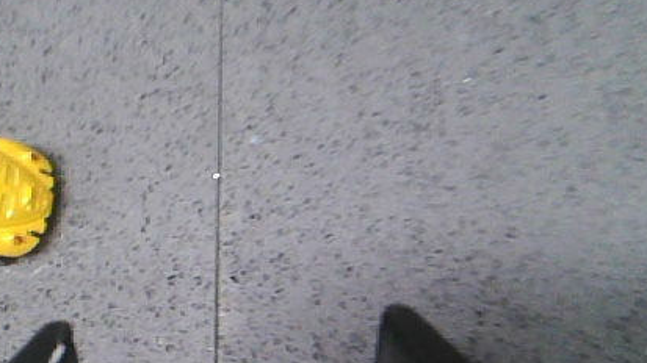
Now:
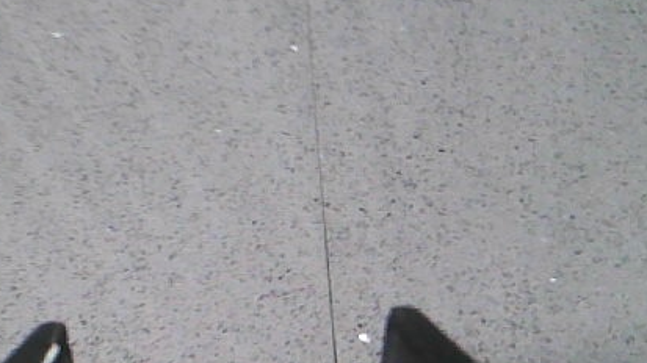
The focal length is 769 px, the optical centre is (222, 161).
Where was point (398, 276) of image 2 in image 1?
[297, 75]
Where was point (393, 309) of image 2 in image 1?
[287, 108]
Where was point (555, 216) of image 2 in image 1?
[476, 12]
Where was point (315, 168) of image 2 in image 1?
out of view
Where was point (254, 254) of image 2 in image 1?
[140, 51]
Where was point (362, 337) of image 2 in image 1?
[251, 138]
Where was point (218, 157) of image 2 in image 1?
out of view
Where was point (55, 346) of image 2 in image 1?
on the gripper
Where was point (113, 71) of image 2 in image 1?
out of view
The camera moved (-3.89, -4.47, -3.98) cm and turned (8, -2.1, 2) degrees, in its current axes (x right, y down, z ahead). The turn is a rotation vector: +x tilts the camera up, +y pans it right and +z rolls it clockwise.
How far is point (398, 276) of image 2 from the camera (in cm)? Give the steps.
In image 1: (297, 75)
Lens distortion: small
Corrected for the turn = (297, 75) rotated by (-8, 2.1, -2) degrees = (324, 180)
Disparity in y = 180 - 276 = -96 px
Pixels from centre = 180 - 161 = 19 px
Depth = (focal length × move down - pixels from centre × move ahead) / disparity = (769 × (-4.47) - 19 × (-3.98)) / (-96) = (-3437.43 - (-75.62)) / (-96) = -3361.81 / (-96) = 35.0 cm
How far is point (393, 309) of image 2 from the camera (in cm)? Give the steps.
In image 1: (287, 108)
Lens distortion: small
Corrected for the turn = (287, 108) rotated by (-8, 2.1, -2) degrees = (316, 213)
Disparity in y = 213 - 309 = -96 px
Pixels from centre = 213 - 161 = 52 px
Depth = (focal length × move down - pixels from centre × move ahead) / disparity = (769 × (-4.47) - 52 × (-3.98)) / (-96) = (-3437.43 - (-206.96)) / (-96) = -3230.47 / (-96) = 33.7 cm
